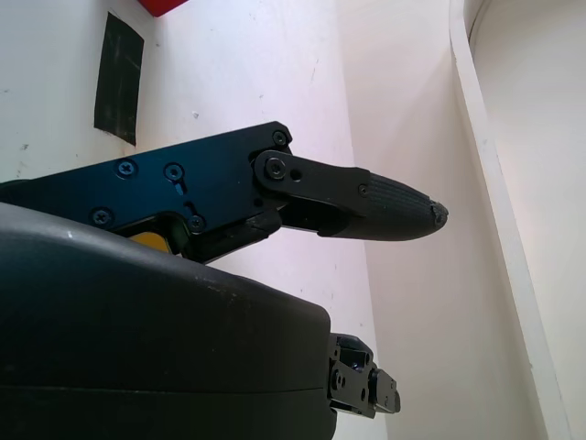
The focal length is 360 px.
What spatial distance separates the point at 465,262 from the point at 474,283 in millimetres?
39

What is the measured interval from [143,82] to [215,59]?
0.11m

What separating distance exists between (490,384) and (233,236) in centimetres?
66.3

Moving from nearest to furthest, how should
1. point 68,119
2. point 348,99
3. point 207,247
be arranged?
point 207,247 → point 68,119 → point 348,99

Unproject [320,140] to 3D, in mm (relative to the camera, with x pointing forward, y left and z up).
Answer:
(580, -31, 129)

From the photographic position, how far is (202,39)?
0.32 m

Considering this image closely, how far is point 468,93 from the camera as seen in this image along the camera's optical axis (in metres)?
0.58

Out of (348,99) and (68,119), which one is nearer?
(68,119)

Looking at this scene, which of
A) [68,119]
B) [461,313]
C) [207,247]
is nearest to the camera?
[207,247]

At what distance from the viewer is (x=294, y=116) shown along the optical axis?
0.50 m

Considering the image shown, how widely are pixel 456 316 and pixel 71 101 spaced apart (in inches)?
24.98

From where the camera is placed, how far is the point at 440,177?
69.7cm

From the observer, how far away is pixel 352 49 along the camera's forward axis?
32.11 inches

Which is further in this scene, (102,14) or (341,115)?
(341,115)

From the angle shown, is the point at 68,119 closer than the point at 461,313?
Yes

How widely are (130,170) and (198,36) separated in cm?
28.9

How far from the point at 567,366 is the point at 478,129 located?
16.68 inches

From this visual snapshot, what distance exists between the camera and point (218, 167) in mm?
86

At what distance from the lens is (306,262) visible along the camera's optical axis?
17.50 inches

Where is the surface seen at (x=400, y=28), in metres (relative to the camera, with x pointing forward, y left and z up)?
(0.778, -0.218, 0.418)

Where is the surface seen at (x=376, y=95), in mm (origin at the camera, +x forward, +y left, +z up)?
(778, -165, 271)

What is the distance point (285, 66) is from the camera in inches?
19.09

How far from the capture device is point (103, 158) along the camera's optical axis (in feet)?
0.68
